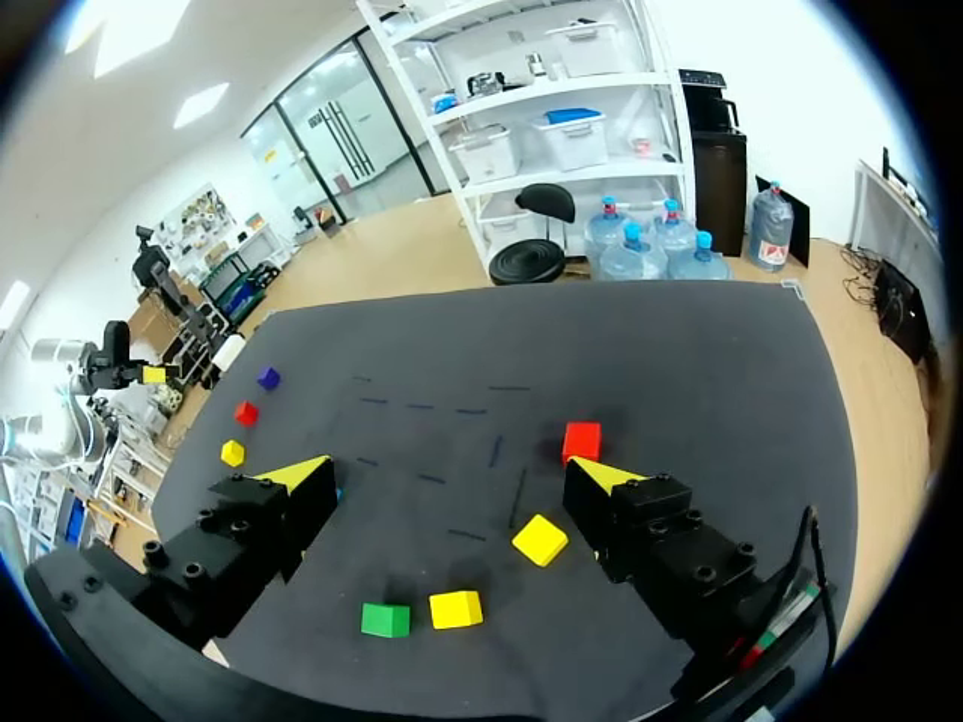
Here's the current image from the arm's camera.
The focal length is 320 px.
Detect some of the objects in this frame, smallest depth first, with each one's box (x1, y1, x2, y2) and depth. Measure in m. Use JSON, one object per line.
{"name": "yellow cube", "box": [429, 591, 483, 629], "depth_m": 0.179}
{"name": "yellow cube", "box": [512, 514, 569, 567], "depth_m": 0.197}
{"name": "red cube", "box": [561, 421, 602, 466], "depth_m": 0.239}
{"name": "yellow cube", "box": [221, 439, 245, 468], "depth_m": 0.410}
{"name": "red cube", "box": [235, 402, 259, 427], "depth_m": 0.472}
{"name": "blue cube", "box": [257, 367, 281, 391], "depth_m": 0.527}
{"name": "large plastic water bottle", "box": [668, 232, 731, 280], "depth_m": 0.801}
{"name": "large plastic water bottle", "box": [655, 199, 697, 257], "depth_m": 0.913}
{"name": "large plastic water bottle", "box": [600, 221, 667, 281], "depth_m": 0.922}
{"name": "clear plastic storage bin", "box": [536, 114, 609, 171], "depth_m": 1.031}
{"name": "large plastic water bottle", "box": [585, 196, 627, 280], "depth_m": 1.085}
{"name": "black stool", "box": [489, 184, 575, 286], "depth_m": 1.181}
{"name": "white metal shelf", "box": [462, 156, 685, 197], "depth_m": 1.227}
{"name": "clear plastic storage bin", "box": [450, 125, 519, 184], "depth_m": 1.234}

